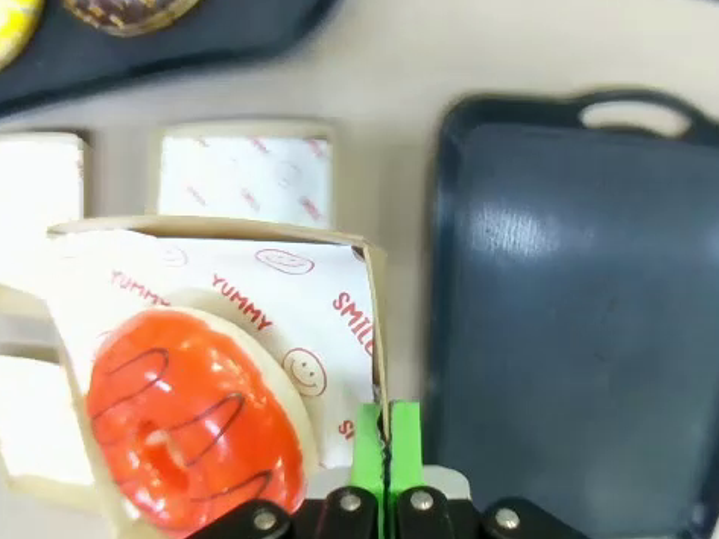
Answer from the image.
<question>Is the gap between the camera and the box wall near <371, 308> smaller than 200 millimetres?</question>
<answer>Yes</answer>
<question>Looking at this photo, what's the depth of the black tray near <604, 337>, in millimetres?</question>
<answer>Looks like 386 millimetres.</answer>
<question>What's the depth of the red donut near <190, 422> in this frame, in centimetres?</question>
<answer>12.9 centimetres.</answer>
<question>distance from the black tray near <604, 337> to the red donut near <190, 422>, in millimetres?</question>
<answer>That's roughly 343 millimetres.</answer>
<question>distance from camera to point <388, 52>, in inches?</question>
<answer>That's 14.3 inches.</answer>
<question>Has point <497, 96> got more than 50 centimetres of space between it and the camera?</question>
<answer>No</answer>
